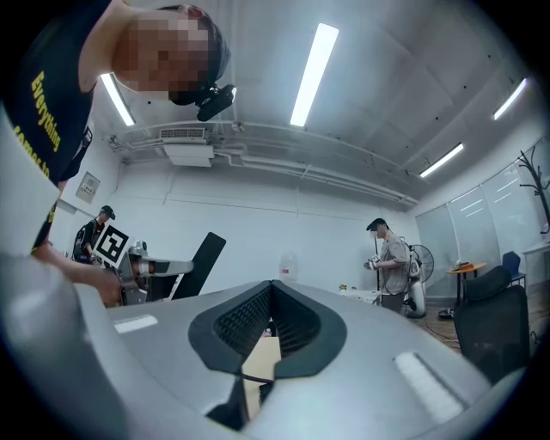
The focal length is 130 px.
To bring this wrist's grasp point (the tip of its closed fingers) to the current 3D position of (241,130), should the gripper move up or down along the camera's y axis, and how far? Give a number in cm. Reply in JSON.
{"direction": "up", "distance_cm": 124.9}

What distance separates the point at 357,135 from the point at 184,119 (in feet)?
11.982

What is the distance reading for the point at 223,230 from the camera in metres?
2.110

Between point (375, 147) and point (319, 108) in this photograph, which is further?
point (375, 147)

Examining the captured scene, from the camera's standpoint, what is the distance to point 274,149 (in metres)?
2.657

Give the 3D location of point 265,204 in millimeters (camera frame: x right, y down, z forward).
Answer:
(-166, -239, 2397)

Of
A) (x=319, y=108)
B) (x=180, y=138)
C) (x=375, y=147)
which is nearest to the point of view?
(x=180, y=138)

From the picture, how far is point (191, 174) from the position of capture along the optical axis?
2.381 metres

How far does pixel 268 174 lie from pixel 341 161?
1.920m

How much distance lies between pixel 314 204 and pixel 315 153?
3.434 feet

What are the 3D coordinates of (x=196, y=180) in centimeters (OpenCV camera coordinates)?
(-157.3, -74.8, 235.1)

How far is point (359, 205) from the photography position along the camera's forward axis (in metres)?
2.807

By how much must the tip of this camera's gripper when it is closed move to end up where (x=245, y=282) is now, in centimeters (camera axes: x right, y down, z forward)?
(-44.1, 95.6, 177.4)

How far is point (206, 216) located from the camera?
7.025ft

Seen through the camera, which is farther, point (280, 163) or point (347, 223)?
point (347, 223)

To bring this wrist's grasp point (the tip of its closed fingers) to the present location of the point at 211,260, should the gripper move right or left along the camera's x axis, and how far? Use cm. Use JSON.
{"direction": "left", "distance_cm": 12.2}

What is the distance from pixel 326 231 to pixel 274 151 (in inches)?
78.34

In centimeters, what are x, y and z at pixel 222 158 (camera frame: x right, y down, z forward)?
(-101.3, -115.9, 231.0)

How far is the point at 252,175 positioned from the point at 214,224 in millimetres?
1235

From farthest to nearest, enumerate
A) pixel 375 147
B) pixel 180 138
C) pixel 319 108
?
pixel 375 147, pixel 319 108, pixel 180 138

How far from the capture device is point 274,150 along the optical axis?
2648 millimetres

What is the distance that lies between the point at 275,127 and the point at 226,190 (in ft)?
4.641

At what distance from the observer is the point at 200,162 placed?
218.2 cm

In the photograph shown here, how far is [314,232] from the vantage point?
2.362 m

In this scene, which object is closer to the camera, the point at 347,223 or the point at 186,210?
the point at 186,210

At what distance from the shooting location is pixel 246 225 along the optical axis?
7.225 ft

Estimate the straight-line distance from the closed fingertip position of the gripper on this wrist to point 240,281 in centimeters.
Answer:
207.0
